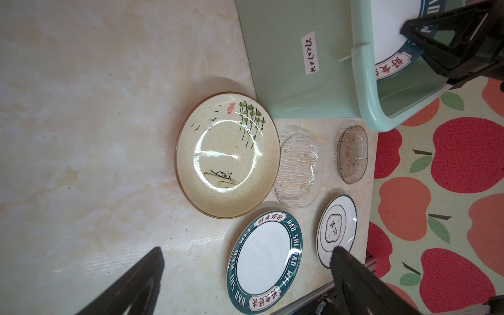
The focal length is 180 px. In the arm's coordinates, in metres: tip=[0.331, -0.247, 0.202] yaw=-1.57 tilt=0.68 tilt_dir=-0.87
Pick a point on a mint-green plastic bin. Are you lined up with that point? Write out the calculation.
Mint-green plastic bin: pixel (340, 92)
Where the gripper would land if it went straight down: (181, 191)
Offset right in the picture ≈ 0.130 m
Offset up in the picture ≈ 0.107 m
Picture right, in the arm's axes = (cos(yaw), sin(yaw)) = (cos(-1.57), sin(-1.57)) = (0.001, -1.000)
Picture up, in the arm's axes = (-sin(yaw), cos(yaw)) = (1.000, 0.001)
Move = offset right × picture right + offset up × picture up = 0.130 × (0.001, -1.000) + 0.107 × (1.000, 0.001) = (0.107, -0.130) m
New position = tip + move = (0.331, -0.247) + (0.107, -0.130) = (0.438, -0.377) m
Distance to move = √(0.107² + (-0.130)²) = 0.168 m
Lined up (within 0.02 m)? 0.168 ≥ 0.02, so no
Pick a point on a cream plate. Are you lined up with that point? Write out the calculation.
Cream plate: pixel (228, 142)
Where the gripper would land if it went straight down: (181, 191)
Offset right in the picture ≈ 0.080 m
Offset up in the picture ≈ 0.060 m
Picture right, in the arm's axes = (cos(yaw), sin(yaw)) = (cos(-1.57), sin(-1.57)) = (0.001, -1.000)
Picture up, in the arm's axes = (-sin(yaw), cos(yaw)) = (1.000, 0.001)
Move = offset right × picture right + offset up × picture up = 0.080 × (0.001, -1.000) + 0.060 × (1.000, 0.001) = (0.060, -0.080) m
New position = tip + move = (0.331, -0.247) + (0.060, -0.080) = (0.391, -0.327) m
Distance to move = √(0.060² + (-0.080)²) = 0.100 m
Lined up (within 0.02 m)? 0.100 ≥ 0.02, so no
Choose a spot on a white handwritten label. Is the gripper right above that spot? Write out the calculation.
White handwritten label: pixel (310, 57)
Where the gripper would land if it went straight down: (181, 191)
Offset right in the picture ≈ 0.119 m
Offset up in the picture ≈ 0.148 m
Picture right, in the arm's axes = (cos(yaw), sin(yaw)) = (cos(-1.57), sin(-1.57)) = (0.001, -1.000)
Picture up, in the arm's axes = (-sin(yaw), cos(yaw)) = (1.000, 0.001)
Move = offset right × picture right + offset up × picture up = 0.119 × (0.001, -1.000) + 0.148 × (1.000, 0.001) = (0.148, -0.119) m
New position = tip + move = (0.331, -0.247) + (0.148, -0.119) = (0.479, -0.366) m
Distance to move = √(0.148² + (-0.119)²) = 0.190 m
Lined up (within 0.02 m)? 0.190 ≥ 0.02, so no
